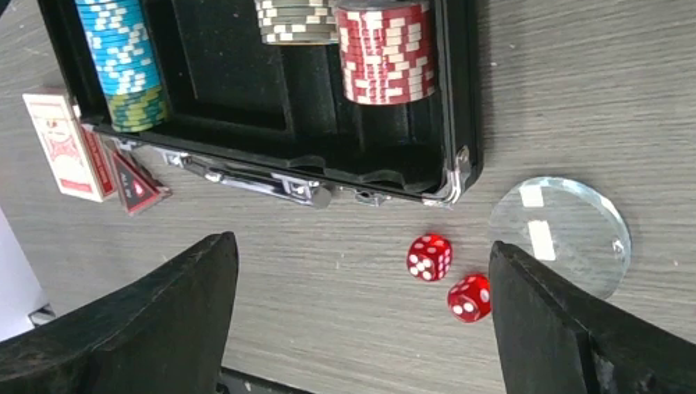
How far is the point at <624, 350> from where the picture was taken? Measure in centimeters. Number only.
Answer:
7.6
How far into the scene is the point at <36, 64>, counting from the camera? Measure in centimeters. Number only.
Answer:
50.1
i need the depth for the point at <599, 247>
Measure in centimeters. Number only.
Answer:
25.4
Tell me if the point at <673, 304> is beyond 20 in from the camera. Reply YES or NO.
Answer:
NO.
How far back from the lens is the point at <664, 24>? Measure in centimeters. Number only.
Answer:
20.7
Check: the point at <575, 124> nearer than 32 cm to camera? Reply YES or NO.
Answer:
YES.
